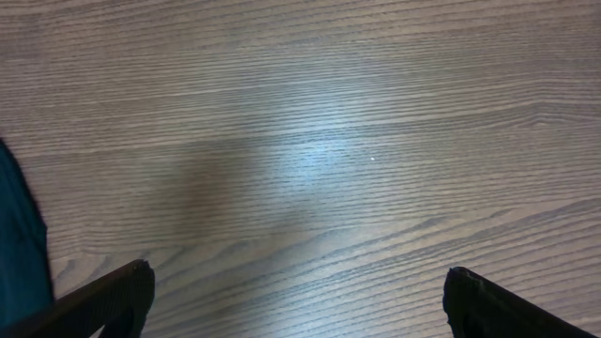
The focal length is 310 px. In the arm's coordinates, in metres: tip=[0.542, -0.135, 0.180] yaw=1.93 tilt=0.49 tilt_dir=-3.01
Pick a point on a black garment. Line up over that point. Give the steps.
Black garment: at (25, 283)
Going straight down, the gripper lands at: (276, 210)
Error right in the image ≈ -0.206 m
Error up in the image ≈ -0.059 m
Image right, in the arm's axes = (cos(yaw), sin(yaw)) = (cos(1.93), sin(1.93)) = (-0.352, 0.936)
Image up, in the arm's axes = (-sin(yaw), cos(yaw)) = (-0.936, -0.352)
Move = error right · image right + error up · image up = -0.206 · (-0.352, 0.936) + (-0.059) · (-0.936, -0.352) = (0.128, -0.172) m
Target = tip + move = (0.542, -0.135) + (0.128, -0.172) = (0.670, -0.307) m
Length of the move = √(0.128² + (-0.172)²) = 0.214 m
Lined up before the move (within 0.02 m)? 0.214 ≥ 0.02, so no
